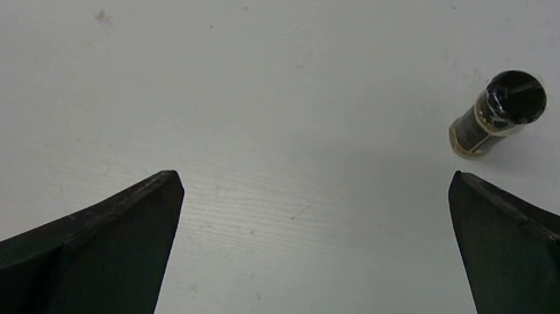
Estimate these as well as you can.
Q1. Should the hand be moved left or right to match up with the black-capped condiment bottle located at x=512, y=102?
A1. right

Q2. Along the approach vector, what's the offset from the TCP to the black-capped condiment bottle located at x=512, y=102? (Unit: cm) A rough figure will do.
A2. 13

